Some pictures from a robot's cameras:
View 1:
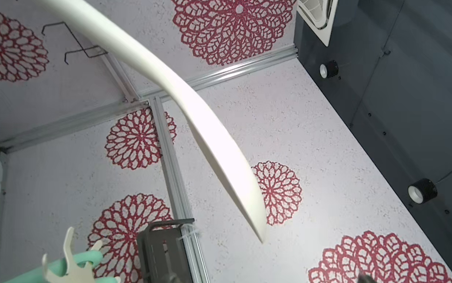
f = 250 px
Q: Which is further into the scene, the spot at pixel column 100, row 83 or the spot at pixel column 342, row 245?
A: the spot at pixel column 100, row 83
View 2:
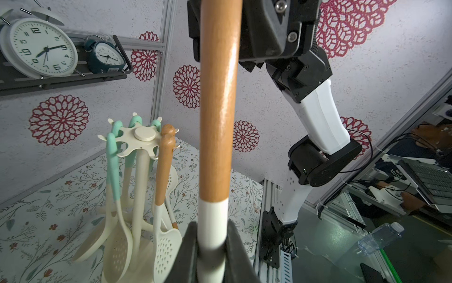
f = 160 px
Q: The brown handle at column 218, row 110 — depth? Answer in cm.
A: 5.8 centimeters
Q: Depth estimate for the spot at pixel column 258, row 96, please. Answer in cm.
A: 72.9 centimeters
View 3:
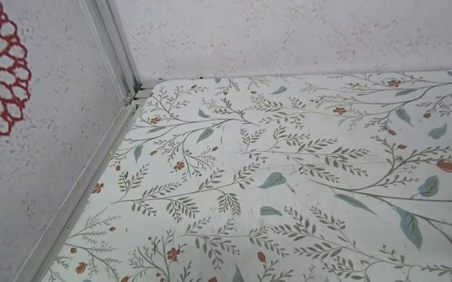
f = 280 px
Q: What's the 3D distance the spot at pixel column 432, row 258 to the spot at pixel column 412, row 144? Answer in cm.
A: 13.1 centimeters
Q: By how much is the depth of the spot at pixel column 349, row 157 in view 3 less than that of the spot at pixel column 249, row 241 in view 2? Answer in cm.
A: 25.5 centimeters
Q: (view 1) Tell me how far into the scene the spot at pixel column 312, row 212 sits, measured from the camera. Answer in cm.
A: 60.2 centimeters
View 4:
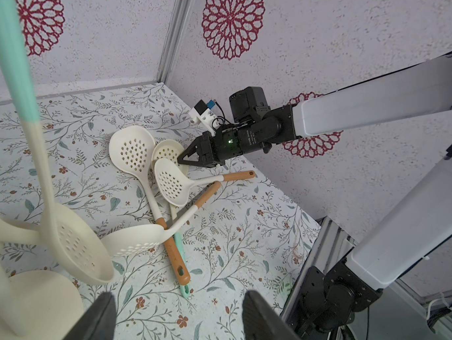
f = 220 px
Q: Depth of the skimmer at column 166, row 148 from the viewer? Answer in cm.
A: 53.6 centimeters
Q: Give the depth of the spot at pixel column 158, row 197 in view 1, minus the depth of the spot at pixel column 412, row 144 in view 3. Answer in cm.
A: 37.5 centimeters
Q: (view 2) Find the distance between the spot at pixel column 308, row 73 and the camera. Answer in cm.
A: 22.6 centimeters
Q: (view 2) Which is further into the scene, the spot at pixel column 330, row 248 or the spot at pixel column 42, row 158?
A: the spot at pixel column 330, row 248
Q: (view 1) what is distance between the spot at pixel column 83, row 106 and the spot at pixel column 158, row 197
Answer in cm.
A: 37.1 centimeters
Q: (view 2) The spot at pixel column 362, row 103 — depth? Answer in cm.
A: 61.2 centimeters
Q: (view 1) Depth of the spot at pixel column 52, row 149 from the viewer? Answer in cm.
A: 83.0 centimeters
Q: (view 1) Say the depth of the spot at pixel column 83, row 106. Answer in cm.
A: 83.5 centimeters
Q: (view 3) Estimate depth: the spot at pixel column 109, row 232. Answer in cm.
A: 29.0 centimeters
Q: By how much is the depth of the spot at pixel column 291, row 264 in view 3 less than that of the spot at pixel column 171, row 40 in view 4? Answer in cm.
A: 53.4 centimeters
